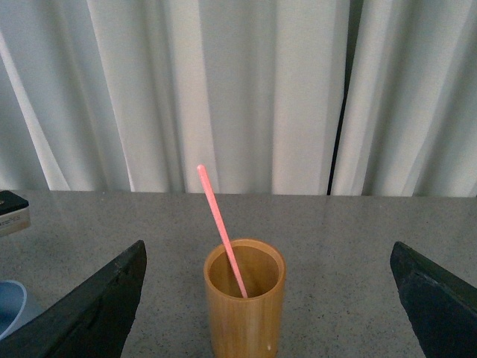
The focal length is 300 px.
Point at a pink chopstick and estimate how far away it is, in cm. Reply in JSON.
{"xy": [220, 224], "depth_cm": 30.8}
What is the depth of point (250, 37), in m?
0.51
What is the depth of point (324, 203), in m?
0.62
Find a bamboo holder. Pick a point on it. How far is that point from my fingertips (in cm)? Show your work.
Where the fingertips would meet: at (262, 249), depth ≈ 10.0 cm
Bamboo holder: at (245, 306), depth ≈ 26.0 cm
Ahead = object depth - fingertip depth = 26.0 - 10.0 = 16.0 cm
Right of the fingertips ≈ -0.2 cm
Down from the fingertips ≈ 8.6 cm
Distance = √(ahead² + right² + down²) = √(16.0² + (-0.2)² + 8.6²) = 18.2 cm
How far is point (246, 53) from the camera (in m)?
0.52
